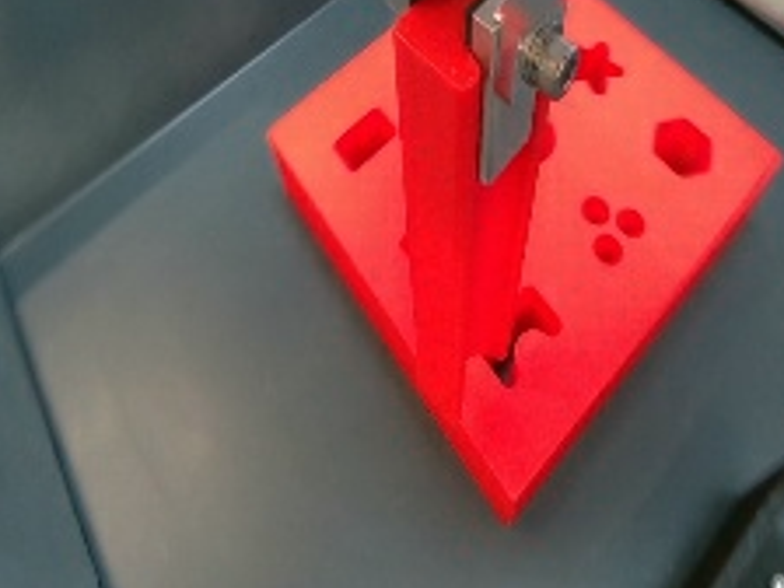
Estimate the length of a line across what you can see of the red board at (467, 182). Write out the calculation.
Real size ≈ 22.8 cm
Opposite edges: (341, 72), (646, 339)
Size in the image = √((646 − 341)² + (339 − 72)²) = 405 px
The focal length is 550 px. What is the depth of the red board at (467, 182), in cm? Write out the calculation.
Distance from the camera = focal length × real size / size in the image = 550 × 22.8 / 405 = 31.0 cm
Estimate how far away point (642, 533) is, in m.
0.289
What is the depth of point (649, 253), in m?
0.301
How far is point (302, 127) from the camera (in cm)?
35.0
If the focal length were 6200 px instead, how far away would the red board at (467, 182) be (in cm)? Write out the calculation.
Distance from the camera = focal length × real size / size in the image = 6200 × 22.8 / 405 = 349.0 cm
